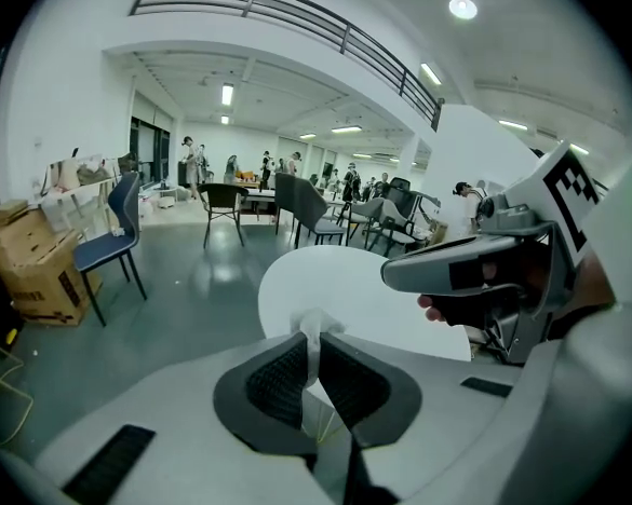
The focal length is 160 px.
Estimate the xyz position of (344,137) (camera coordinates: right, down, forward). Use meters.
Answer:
(0.943, -3.765, 4.655)

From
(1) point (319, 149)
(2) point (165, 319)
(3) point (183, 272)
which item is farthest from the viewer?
(1) point (319, 149)

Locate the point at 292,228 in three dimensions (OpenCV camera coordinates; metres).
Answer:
(-0.381, -0.393, 2.579)

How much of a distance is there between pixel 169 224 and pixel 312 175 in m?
4.734

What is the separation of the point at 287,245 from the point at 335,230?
72.9 centimetres

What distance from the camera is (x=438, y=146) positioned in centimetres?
323.6

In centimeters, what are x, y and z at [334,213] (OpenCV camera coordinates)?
(39.3, -84.1, 340.1)

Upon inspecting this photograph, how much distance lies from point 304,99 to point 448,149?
12.312 ft

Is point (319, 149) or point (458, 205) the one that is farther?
point (319, 149)

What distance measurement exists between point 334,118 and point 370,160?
6.367ft

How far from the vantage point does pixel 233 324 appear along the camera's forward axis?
0.924m

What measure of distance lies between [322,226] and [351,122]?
14.327 ft

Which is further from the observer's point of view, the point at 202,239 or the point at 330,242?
the point at 330,242

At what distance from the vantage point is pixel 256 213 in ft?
8.204

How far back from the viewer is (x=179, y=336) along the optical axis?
0.726m

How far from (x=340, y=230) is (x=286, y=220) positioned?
61.08 inches

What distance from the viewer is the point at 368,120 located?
3.564 m

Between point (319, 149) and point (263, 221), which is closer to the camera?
point (263, 221)

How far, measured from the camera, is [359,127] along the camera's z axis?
367.2 cm

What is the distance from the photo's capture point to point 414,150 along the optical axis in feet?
10.341

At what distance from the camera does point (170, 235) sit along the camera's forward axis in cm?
161.3

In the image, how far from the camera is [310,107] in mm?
3433

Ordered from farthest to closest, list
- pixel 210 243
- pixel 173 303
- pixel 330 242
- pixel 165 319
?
pixel 330 242 → pixel 210 243 → pixel 173 303 → pixel 165 319
